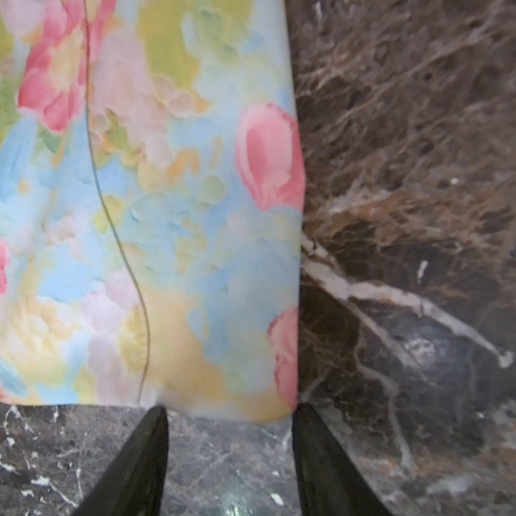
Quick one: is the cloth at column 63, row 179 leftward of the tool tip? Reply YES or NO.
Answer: YES
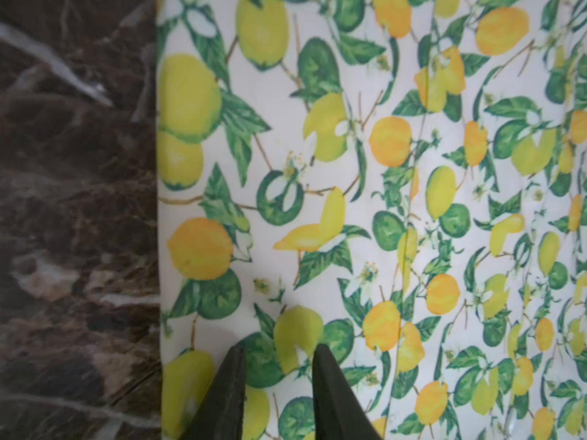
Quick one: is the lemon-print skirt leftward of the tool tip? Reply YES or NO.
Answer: NO
